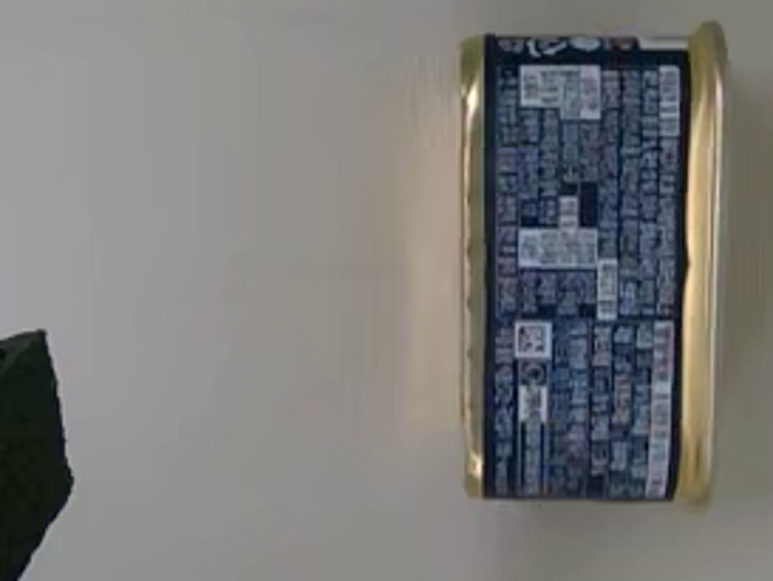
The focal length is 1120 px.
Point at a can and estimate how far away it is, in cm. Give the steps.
Pixel: (593, 134)
Edges: (594, 38), (594, 497)
Apparent size = 497 − 38 = 459 px
Physical size ≈ 9.0 cm
Depth = focal length × physical size ÷ apparent size = 1120 × 9.0 ÷ 459 = 22.0 cm
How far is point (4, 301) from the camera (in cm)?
26.3
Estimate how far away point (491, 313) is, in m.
0.216
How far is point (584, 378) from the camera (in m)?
0.219
